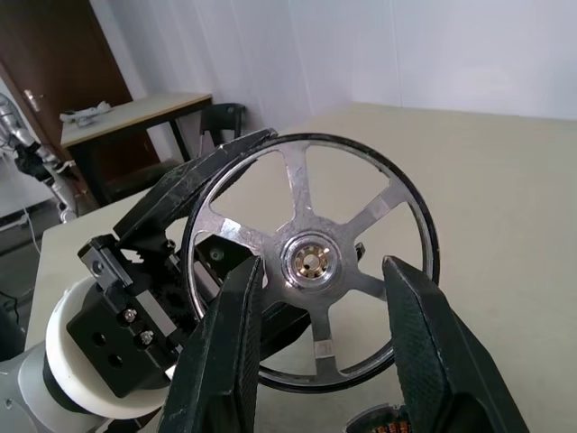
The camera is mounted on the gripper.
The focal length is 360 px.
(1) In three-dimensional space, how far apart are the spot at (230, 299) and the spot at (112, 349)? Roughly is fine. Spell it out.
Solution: eighty-eight millimetres
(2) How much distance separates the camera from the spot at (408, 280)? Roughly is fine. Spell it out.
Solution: eighty-six millimetres
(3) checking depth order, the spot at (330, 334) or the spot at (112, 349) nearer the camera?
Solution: the spot at (330, 334)
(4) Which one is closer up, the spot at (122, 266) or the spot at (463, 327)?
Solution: the spot at (463, 327)
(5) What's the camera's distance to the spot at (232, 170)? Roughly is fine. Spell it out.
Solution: one hundred fourteen millimetres
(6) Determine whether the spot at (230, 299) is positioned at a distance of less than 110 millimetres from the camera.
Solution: yes
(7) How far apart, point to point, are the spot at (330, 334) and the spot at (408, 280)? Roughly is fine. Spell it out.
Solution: thirty-one millimetres
